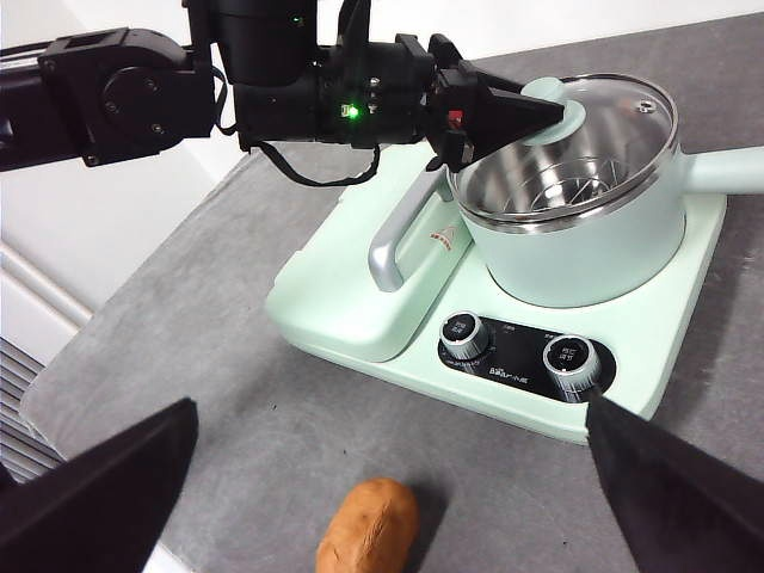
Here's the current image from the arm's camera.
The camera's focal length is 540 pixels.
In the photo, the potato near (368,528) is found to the left of the gripper.
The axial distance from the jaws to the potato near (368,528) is 17 cm.
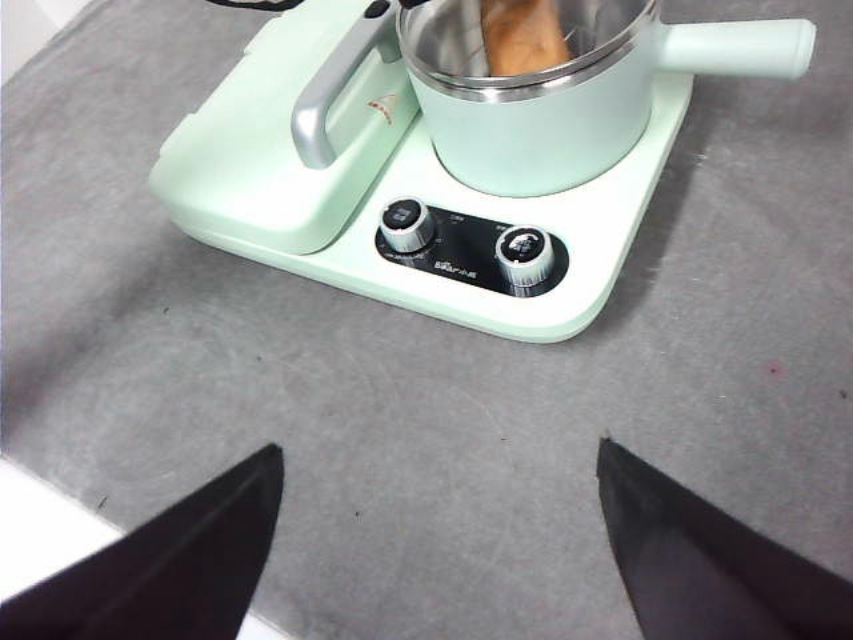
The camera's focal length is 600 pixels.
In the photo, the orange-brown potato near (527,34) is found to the right of the gripper.
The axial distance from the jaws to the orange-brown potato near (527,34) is 29 cm.
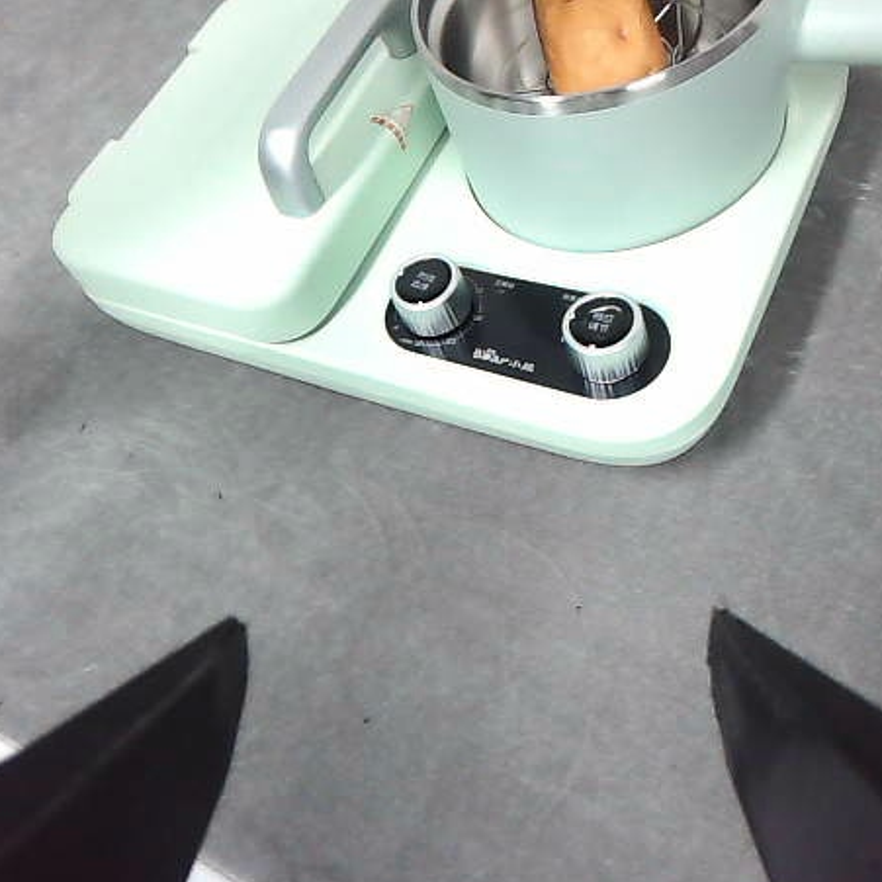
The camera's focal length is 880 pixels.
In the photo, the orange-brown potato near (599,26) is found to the right of the gripper.
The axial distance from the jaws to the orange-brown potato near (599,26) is 29 cm.
